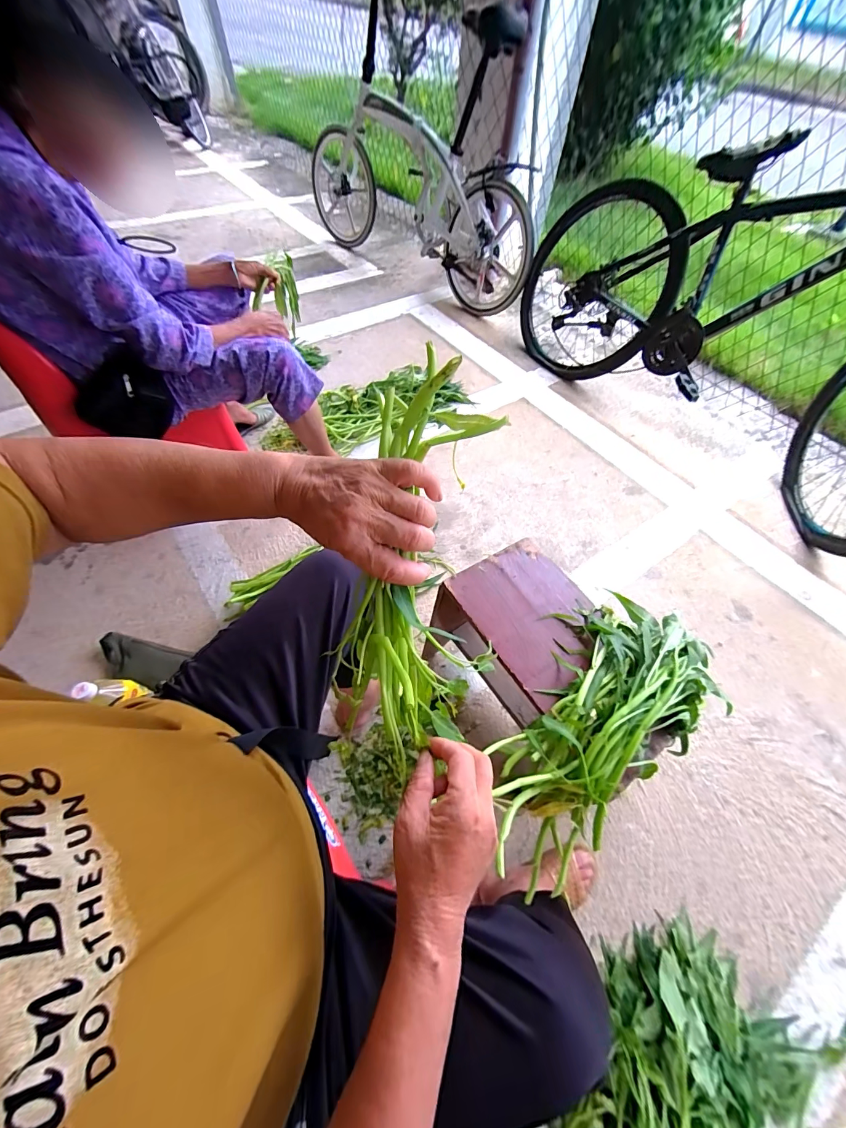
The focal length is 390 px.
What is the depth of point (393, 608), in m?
0.272
